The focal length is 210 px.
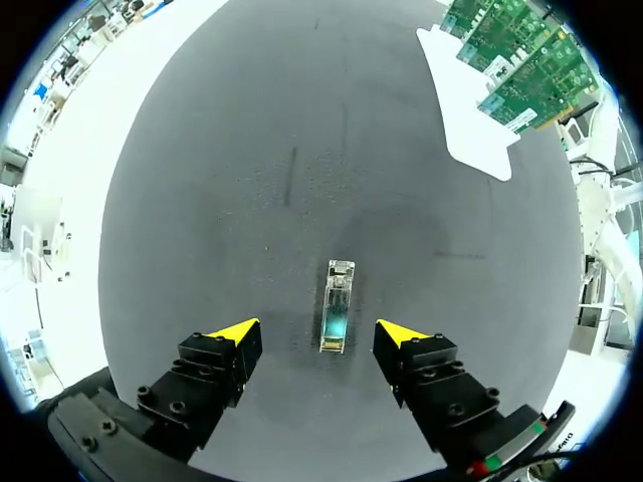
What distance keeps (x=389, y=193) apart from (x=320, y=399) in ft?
0.487

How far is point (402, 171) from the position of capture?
13.3 cm

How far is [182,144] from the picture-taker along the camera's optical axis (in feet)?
0.420

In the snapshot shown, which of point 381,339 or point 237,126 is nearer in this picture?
point 381,339

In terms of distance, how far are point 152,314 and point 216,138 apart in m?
0.144

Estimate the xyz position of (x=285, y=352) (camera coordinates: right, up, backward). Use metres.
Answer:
(-0.024, -0.069, -0.120)

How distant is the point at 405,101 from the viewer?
14.0 cm

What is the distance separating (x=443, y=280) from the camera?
0.422ft

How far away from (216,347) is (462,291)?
0.515 feet

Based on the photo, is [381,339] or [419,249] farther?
[419,249]

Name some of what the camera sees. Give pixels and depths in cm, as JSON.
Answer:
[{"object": "table", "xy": [252, 151], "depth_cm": 13.0}, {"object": "optical module", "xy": [338, 307], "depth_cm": 11.7}]

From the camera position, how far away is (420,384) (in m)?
0.057

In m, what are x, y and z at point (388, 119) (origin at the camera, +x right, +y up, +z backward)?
(0.050, 0.096, -0.137)

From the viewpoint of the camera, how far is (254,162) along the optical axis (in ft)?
0.424

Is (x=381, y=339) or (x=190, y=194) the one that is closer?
(x=381, y=339)

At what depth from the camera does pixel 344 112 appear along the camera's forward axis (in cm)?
13.5

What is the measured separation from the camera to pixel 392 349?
0.274 ft
